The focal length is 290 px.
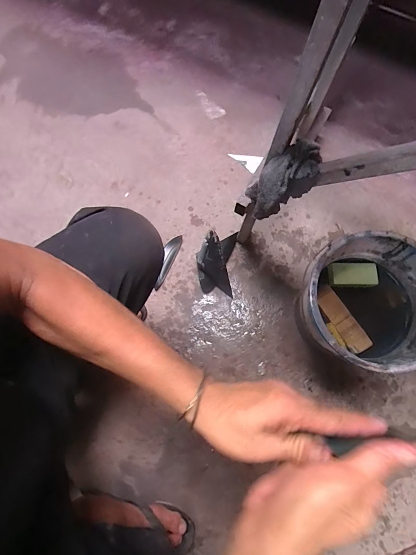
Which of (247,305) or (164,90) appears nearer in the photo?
(247,305)

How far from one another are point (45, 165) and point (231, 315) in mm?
729

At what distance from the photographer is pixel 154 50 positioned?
1006mm

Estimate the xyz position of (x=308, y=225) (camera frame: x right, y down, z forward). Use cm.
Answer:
(28.8, -14.9, 83.7)

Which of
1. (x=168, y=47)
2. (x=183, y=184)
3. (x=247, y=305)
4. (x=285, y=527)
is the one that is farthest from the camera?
(x=168, y=47)

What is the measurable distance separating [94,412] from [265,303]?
507mm

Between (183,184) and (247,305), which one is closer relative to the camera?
(247,305)

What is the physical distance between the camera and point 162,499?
2.153 ft

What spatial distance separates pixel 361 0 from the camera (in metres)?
0.475

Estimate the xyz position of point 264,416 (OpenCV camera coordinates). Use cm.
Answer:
(5.3, 13.1, 27.5)

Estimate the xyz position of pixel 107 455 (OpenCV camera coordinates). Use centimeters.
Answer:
(-23.5, 41.4, 67.9)

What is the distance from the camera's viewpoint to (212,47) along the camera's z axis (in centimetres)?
102.6

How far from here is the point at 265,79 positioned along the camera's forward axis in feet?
3.217

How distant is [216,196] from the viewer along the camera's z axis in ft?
2.820

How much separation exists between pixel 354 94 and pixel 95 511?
128.4 cm

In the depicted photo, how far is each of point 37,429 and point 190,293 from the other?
0.469m

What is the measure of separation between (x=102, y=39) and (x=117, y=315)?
1.184 meters

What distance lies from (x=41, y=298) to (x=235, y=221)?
2.058ft

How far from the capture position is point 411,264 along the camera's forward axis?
2.004 ft

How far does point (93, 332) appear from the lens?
0.288 metres

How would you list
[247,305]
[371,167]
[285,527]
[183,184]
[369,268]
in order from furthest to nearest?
1. [183,184]
2. [247,305]
3. [369,268]
4. [371,167]
5. [285,527]

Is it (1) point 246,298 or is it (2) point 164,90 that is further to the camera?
(2) point 164,90

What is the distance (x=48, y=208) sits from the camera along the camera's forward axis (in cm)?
87.9
